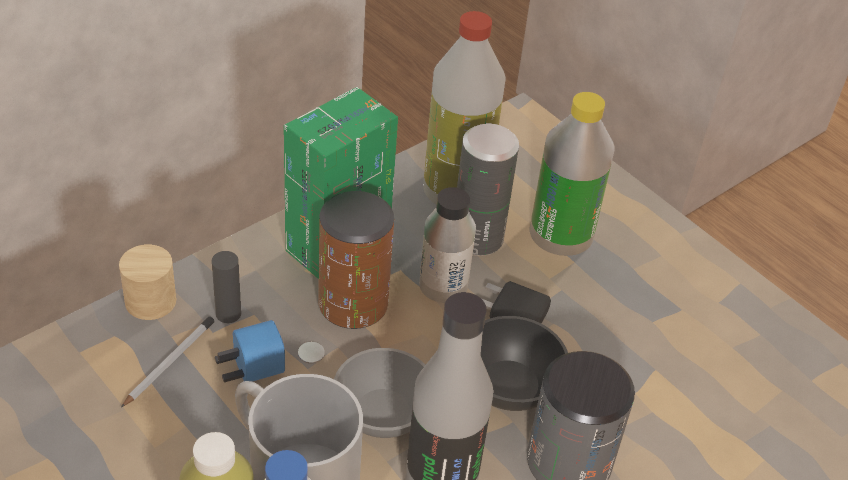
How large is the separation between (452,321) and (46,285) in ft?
2.79

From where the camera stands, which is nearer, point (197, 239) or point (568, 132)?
point (568, 132)

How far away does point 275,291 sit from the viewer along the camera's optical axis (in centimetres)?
118.0

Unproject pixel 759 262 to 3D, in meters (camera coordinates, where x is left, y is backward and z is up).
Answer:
(-0.674, -2.479, -0.045)

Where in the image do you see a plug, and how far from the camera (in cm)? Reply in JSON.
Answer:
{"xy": [255, 353], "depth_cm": 107.3}

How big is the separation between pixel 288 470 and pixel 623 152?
1829 millimetres

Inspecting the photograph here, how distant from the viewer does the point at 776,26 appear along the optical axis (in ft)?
7.57

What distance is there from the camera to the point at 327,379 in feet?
3.25

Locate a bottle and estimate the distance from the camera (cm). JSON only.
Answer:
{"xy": [572, 179], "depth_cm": 116.8}

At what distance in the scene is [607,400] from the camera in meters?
0.98

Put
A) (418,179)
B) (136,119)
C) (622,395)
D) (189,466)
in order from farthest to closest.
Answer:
(136,119)
(418,179)
(622,395)
(189,466)

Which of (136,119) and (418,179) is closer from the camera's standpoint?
(418,179)

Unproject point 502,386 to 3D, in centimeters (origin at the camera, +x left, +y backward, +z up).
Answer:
(-7.1, -111.3, -13.2)

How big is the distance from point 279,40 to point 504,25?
4.920 ft

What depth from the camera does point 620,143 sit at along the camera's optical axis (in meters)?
2.59

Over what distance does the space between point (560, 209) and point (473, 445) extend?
32.6 cm

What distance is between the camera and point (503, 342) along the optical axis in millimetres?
1134

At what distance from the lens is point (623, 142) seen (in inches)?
101.74

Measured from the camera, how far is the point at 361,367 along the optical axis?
1094 mm
